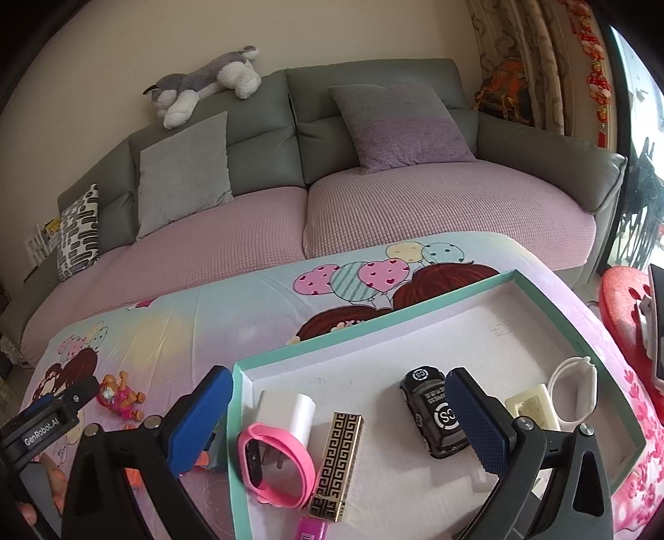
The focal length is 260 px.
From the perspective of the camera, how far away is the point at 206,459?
0.484ft

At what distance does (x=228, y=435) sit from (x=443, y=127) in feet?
3.040

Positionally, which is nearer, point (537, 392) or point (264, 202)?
point (537, 392)

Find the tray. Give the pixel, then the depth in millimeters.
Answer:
(374, 332), 217 millimeters

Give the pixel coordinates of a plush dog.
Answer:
[203,83]

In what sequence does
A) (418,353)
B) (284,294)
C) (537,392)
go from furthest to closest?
(284,294)
(418,353)
(537,392)

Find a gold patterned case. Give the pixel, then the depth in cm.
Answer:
(338, 461), 14.0 cm

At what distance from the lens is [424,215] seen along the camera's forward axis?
435 millimetres

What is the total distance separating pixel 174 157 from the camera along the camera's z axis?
2.194ft

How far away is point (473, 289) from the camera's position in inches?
8.50

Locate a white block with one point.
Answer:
(286, 411)

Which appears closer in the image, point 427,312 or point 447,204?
point 427,312

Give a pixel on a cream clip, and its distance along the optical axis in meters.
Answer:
[533,405], 0.120 meters

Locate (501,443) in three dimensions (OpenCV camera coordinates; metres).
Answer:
(0.050, 0.045, 0.056)

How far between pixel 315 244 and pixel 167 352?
31.0cm

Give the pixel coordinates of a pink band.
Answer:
(274, 465)

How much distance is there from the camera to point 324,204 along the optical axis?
57.4 cm

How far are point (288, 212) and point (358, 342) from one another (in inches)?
18.44

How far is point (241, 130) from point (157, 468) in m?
1.037

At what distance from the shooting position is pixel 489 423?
64 mm

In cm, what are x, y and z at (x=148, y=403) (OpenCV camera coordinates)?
(-21.2, 12.4, 21.0)

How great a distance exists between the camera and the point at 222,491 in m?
0.141

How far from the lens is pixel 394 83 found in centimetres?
67.8
